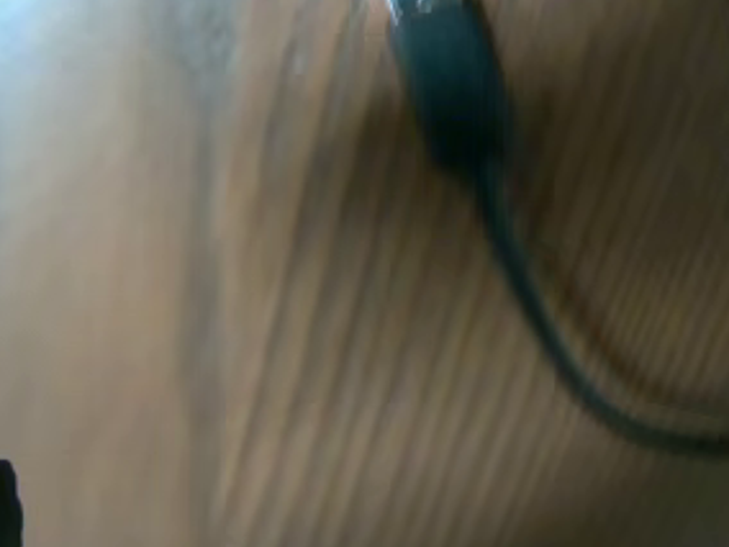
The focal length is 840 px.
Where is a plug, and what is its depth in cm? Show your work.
Location: (437, 26)
Edge pixels: (402, 68), (490, 40)
Size in pixels = √((490 − 402)² + (68 − 40)²) = 92 px
Physical size ≈ 1.6 cm
Depth = focal length × physical size / size in pixels = 840 × 1.6 / 92 = 14.6 cm
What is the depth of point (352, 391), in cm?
17.4
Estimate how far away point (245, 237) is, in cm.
15.6
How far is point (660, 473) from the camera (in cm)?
19.6
